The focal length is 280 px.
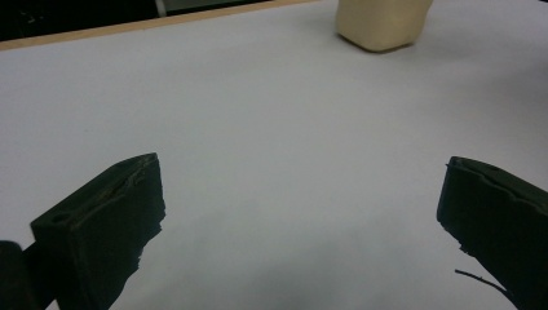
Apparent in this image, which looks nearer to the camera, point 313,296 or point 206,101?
point 313,296

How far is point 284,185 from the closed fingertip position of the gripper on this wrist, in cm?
7.0

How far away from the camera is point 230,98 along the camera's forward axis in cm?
25.3

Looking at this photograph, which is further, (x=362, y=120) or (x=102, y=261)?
(x=362, y=120)

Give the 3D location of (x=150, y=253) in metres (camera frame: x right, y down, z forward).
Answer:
(-0.066, 0.053, 0.149)

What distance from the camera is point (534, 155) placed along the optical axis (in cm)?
20.2

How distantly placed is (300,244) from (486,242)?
0.306 ft

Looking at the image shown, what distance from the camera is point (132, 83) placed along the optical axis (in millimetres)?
271

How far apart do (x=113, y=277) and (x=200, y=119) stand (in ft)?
0.58

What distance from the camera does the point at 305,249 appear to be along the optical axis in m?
0.15

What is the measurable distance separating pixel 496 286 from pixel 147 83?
30.0 cm

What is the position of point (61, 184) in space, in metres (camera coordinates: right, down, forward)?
(-0.139, 0.019, 0.182)

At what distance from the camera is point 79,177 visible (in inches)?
7.32

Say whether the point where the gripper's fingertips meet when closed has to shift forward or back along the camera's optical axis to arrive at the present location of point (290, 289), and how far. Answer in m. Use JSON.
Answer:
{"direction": "forward", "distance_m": 0.022}

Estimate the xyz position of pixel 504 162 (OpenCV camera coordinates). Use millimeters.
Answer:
(164, 5, 198)

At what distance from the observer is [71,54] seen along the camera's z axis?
316 millimetres

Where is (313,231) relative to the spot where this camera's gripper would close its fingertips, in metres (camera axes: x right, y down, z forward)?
(0.013, 0.036, 0.045)

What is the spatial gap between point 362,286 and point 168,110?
0.20 meters

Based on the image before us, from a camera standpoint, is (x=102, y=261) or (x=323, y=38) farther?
(x=323, y=38)

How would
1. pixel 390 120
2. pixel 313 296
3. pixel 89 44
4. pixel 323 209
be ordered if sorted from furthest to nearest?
pixel 89 44 > pixel 390 120 > pixel 323 209 > pixel 313 296

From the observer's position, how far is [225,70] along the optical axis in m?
0.29

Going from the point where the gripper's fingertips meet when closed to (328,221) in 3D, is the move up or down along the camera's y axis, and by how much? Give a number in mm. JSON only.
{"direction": "down", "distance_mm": 31}

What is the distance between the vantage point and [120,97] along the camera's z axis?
25.4cm

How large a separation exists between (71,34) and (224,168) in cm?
36.9

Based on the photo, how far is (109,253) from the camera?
0.207ft

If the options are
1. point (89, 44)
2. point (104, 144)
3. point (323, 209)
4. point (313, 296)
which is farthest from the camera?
point (89, 44)

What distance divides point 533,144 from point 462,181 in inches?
7.67
